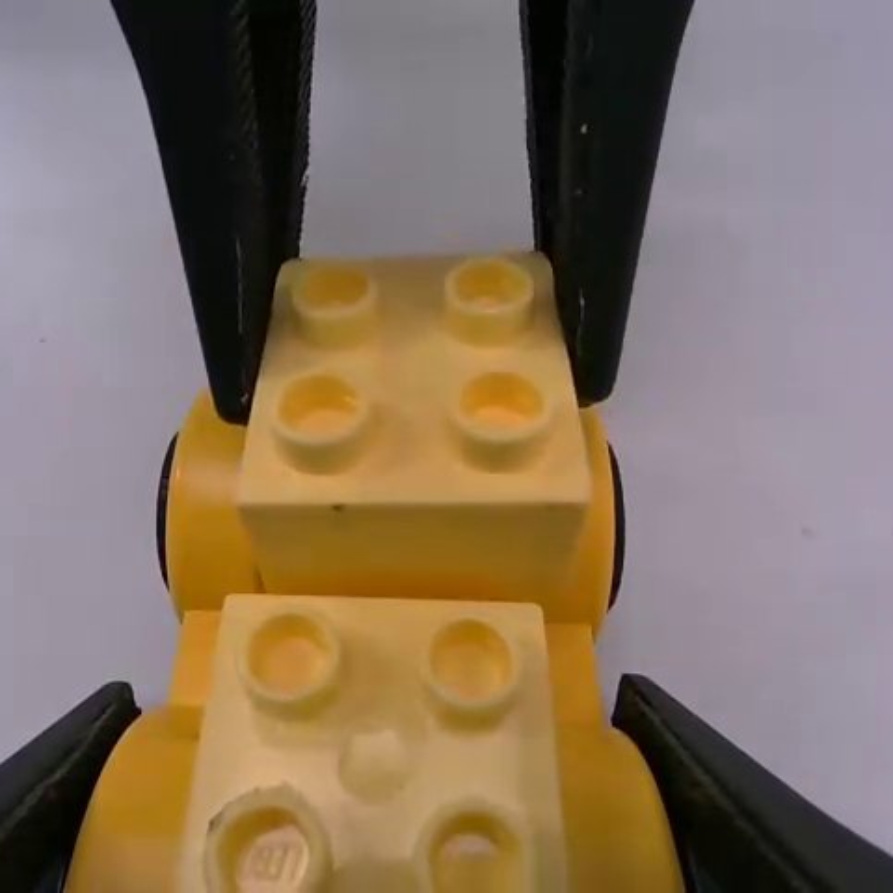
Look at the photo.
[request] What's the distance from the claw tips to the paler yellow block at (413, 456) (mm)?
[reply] About 43 mm straight-line.
